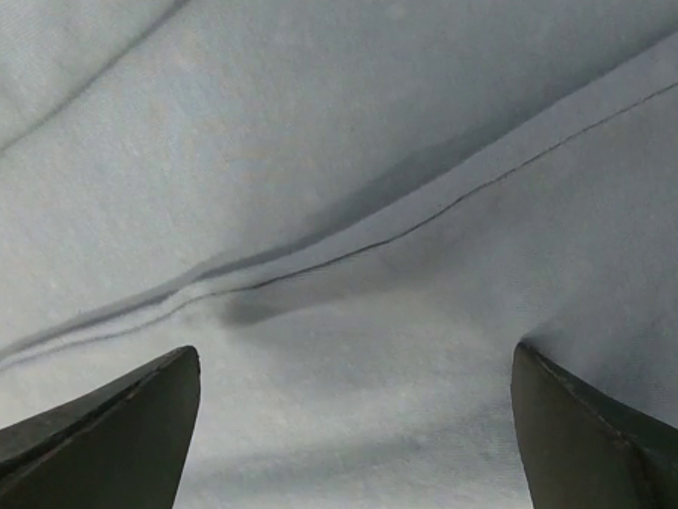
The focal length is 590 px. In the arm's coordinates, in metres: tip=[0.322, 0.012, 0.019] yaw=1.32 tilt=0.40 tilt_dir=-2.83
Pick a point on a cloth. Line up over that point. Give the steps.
Cloth: at (347, 163)
Going straight down, the gripper lands at: (364, 335)
Error right in the image ~ -0.004 m
Error up in the image ~ 0.048 m
Image right, in the arm's axes = (cos(yaw), sin(yaw)) = (cos(1.32), sin(1.32)) = (0.248, 0.969)
Image up, in the arm's axes = (-sin(yaw), cos(yaw)) = (-0.969, 0.248)
Move = error right * image right + error up * image up = -0.004 * (0.248, 0.969) + 0.048 * (-0.969, 0.248) = (-0.048, 0.008) m
Target = tip + move = (0.322, 0.012) + (-0.048, 0.008) = (0.274, 0.020) m
Distance to move = sqrt((-0.048)**2 + 0.008**2) = 0.049 m
Already lined up (within 0.02 m)? 0.049 >= 0.02, so no
